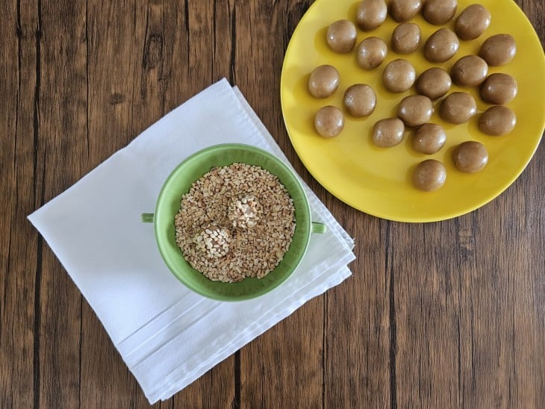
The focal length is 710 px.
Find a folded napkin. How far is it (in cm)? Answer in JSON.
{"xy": [138, 267], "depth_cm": 59.3}
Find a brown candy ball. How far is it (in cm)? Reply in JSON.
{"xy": [470, 157], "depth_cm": 57.8}
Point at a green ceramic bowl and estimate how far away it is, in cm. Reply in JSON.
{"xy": [184, 186], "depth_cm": 56.6}
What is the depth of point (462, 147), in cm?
58.4
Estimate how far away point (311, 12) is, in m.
0.592
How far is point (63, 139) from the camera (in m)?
0.613
